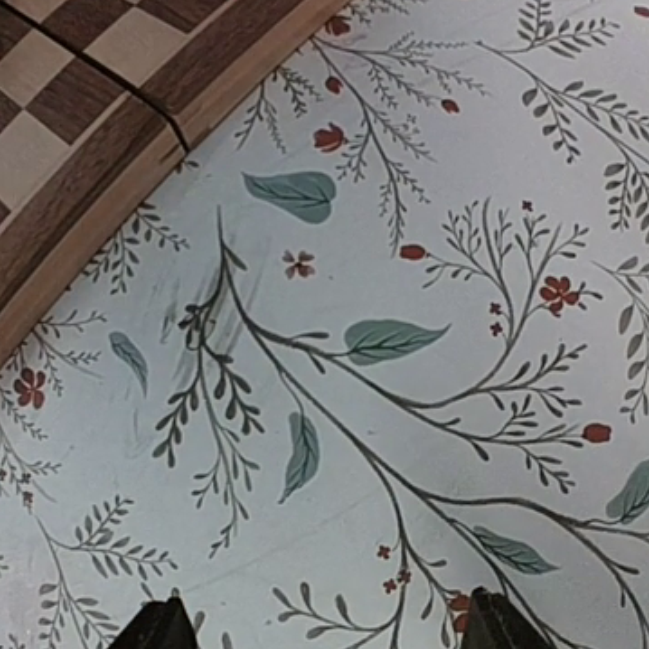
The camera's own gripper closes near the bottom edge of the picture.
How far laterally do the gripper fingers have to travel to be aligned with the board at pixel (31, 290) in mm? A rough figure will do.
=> 94 left
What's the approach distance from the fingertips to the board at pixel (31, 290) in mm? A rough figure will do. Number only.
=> 112
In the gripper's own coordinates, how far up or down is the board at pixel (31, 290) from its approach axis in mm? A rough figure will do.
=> 13 up
